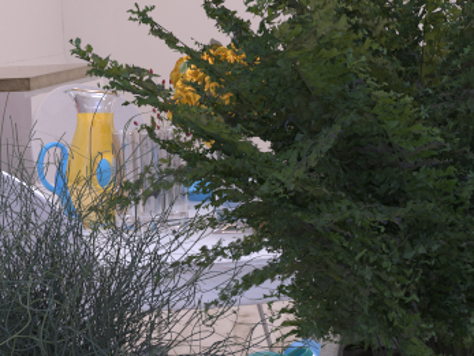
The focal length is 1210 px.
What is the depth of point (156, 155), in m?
2.40
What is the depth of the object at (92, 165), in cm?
230.0
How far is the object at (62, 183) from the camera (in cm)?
248.0
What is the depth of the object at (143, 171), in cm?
225.5
